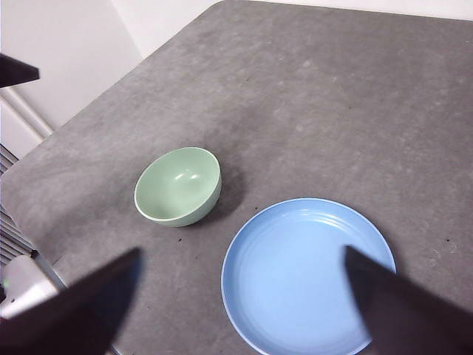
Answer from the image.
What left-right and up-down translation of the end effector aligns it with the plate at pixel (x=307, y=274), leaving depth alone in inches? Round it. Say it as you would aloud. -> Right three inches, down seven inches
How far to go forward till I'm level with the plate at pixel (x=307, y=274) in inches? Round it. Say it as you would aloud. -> Nine inches
